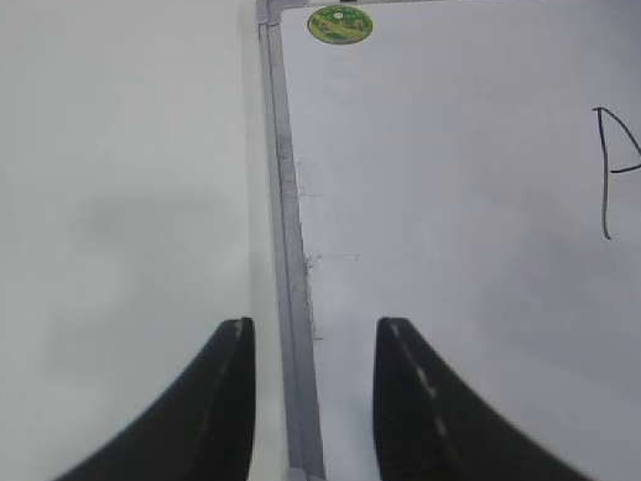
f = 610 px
From where this photo was taken, how far away is the spot at 637,147? Estimated at 42.5 cm.
How far away from the viewer does the spot at 592,166 sit? Depth: 41.4 cm.
ok so the spot at 613,194 and the spot at 562,318, which one is further away from the camera in this shot Farther: the spot at 613,194
